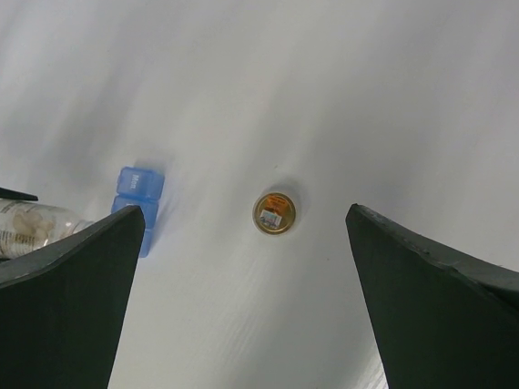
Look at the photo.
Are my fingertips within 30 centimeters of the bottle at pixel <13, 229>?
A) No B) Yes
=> B
